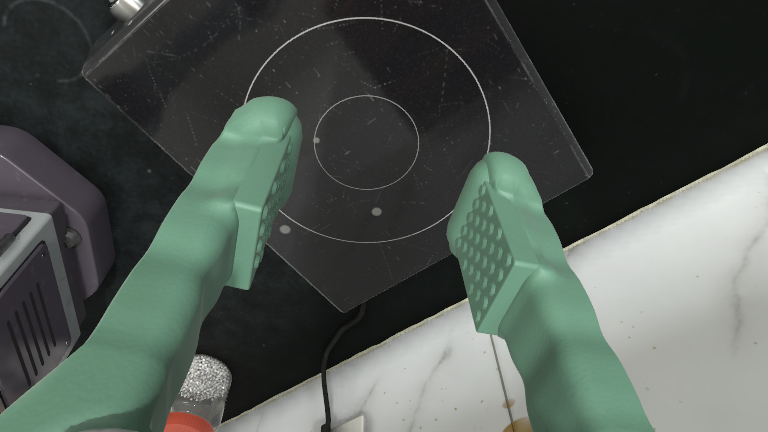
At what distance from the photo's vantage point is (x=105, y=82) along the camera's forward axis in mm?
406

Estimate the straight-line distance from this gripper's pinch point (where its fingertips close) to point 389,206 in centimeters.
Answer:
34.2

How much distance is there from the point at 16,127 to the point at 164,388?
54.2 cm

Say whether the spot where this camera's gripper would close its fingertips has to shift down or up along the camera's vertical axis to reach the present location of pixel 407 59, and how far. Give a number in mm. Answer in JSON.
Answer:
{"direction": "up", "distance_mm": 110}

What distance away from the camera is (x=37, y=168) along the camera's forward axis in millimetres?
485

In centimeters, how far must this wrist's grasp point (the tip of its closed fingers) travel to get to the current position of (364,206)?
34.1

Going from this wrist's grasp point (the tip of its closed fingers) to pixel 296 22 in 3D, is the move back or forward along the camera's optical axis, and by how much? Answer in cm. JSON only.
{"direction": "forward", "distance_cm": 24.7}

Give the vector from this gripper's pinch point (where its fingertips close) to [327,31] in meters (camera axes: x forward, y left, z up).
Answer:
(0.252, 0.040, 0.126)

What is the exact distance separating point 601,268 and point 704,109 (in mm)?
180

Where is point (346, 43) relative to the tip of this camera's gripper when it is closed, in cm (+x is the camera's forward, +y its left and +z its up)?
(25.7, 2.7, 11.9)

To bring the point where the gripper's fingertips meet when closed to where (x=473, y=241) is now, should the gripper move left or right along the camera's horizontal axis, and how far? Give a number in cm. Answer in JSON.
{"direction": "right", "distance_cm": 2.2}

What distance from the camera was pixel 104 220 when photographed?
0.544 metres

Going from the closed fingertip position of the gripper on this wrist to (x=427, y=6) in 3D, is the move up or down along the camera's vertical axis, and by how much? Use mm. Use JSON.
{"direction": "up", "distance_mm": 141}

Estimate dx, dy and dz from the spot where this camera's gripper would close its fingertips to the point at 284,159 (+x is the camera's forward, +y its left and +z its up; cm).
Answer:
(-1.9, 2.1, 0.3)

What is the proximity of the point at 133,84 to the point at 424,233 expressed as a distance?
0.903 ft

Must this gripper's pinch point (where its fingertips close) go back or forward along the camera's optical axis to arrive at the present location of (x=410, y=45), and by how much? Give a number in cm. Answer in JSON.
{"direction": "forward", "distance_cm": 25.9}

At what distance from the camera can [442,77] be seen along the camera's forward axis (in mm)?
409

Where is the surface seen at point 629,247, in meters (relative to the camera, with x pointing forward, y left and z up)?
(0.541, -0.253, -0.032)

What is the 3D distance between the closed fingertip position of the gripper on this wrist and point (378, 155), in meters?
0.314

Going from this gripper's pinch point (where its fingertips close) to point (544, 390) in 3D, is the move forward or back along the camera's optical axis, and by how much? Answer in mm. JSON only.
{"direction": "back", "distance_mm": 43}
